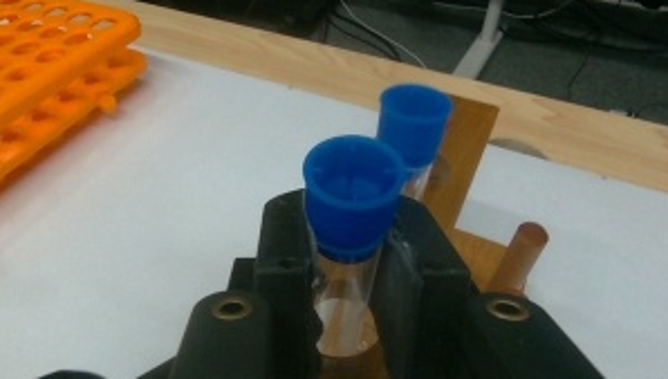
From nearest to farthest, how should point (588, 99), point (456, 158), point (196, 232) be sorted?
point (456, 158) < point (196, 232) < point (588, 99)

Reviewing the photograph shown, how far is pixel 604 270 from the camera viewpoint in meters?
0.239

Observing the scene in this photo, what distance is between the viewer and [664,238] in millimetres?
253

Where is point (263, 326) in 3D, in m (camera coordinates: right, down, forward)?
(-0.009, 0.018, 0.064)

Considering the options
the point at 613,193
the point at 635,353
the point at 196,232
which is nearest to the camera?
the point at 635,353

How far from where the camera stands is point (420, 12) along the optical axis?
72.13 inches

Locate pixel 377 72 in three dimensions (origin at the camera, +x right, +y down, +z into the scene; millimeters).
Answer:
(34, -93, 397)

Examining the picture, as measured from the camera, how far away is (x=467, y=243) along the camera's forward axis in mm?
226

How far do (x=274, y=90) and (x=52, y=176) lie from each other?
152 millimetres

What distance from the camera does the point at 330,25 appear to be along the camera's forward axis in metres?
1.762

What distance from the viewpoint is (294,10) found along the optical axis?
157.2cm

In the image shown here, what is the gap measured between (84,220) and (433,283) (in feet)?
0.757

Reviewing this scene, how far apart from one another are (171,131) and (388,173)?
0.858 ft

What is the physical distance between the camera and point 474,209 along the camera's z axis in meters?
0.263

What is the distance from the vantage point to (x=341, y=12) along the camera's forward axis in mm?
1834

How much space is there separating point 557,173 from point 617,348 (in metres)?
0.107

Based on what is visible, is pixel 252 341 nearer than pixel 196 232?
Yes

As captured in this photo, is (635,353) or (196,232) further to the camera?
(196,232)

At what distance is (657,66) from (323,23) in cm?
105.7

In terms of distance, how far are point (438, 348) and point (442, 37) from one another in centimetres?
175.7

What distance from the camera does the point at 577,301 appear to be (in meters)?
0.225

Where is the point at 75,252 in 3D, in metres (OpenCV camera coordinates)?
(-0.131, 0.032, 0.235)

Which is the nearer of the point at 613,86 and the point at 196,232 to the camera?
the point at 196,232
